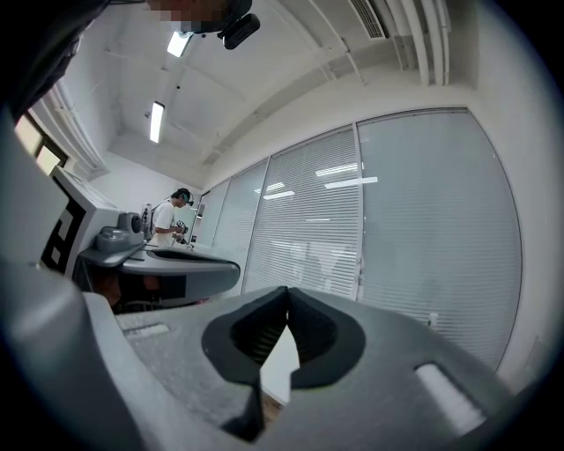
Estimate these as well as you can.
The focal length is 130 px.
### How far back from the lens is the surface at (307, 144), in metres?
1.391 m

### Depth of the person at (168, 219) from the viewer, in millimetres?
1284 mm

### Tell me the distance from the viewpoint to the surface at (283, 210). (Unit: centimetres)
131.7 cm

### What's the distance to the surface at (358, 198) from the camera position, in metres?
0.872 m

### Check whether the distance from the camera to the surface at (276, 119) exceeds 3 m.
No

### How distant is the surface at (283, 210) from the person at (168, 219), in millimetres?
1344 mm

